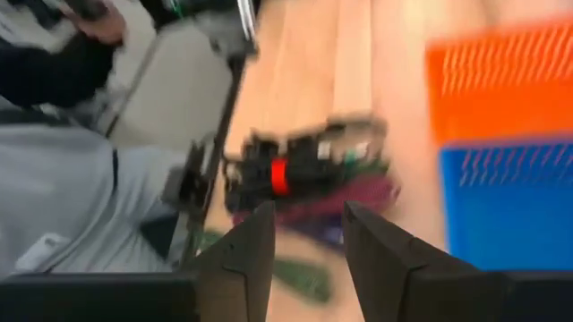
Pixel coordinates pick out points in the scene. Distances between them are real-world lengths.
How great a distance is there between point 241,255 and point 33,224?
732mm

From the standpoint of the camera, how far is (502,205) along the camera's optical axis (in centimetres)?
23.2

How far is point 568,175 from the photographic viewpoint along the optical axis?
0.218 metres

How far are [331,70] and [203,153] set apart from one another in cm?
20.0

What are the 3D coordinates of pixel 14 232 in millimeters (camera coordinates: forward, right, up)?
(565, -529, -136)

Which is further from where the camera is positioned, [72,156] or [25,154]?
[72,156]

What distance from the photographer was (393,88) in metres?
0.330

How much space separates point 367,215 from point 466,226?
193mm

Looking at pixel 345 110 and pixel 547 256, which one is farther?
pixel 345 110

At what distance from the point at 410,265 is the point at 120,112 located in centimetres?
252.5

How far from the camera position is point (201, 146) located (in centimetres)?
37.6

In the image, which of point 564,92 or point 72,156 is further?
point 72,156

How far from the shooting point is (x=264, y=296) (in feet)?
0.261

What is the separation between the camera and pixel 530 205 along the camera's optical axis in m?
0.225

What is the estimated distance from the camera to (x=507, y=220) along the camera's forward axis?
226 mm

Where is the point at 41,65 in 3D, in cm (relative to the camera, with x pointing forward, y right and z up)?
(66.4, -56.0, 22.6)

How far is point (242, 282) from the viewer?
0.053m
